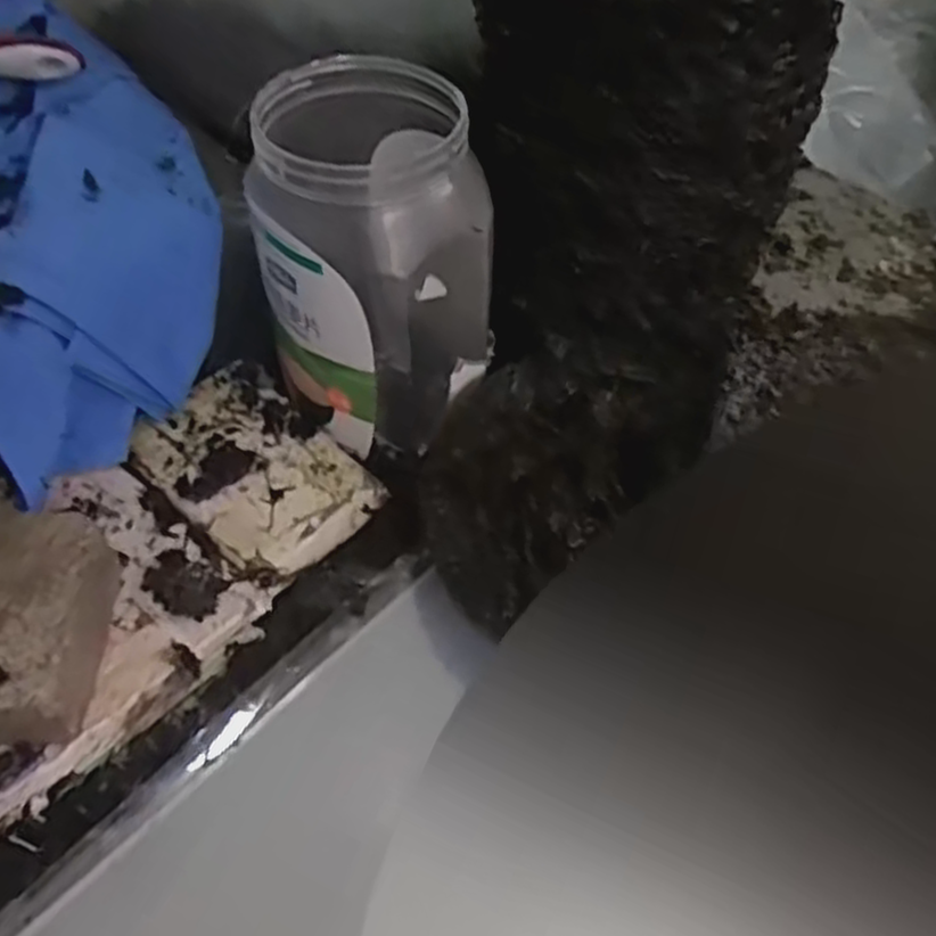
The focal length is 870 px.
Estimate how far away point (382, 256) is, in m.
0.43
